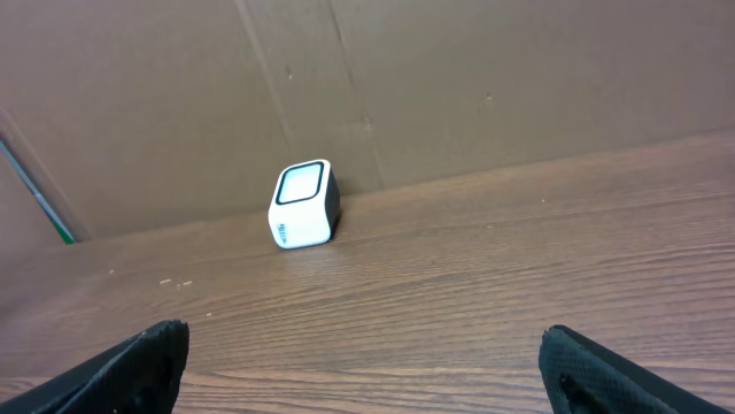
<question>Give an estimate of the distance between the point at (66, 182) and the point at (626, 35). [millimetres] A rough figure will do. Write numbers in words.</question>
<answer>One thousand one hundred thirty-eight millimetres</answer>
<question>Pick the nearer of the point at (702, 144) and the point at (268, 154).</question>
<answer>The point at (702, 144)</answer>
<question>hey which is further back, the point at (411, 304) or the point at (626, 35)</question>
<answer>The point at (626, 35)</answer>
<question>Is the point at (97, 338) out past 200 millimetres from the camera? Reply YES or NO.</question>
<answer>YES</answer>
